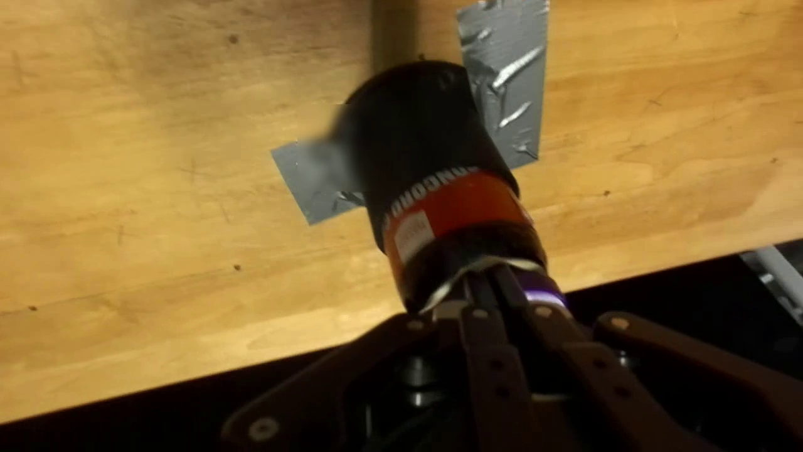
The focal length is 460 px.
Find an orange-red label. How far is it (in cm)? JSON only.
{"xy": [461, 198], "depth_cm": 20.0}
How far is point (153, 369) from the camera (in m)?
0.411
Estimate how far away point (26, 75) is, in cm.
20.7
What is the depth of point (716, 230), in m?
0.477
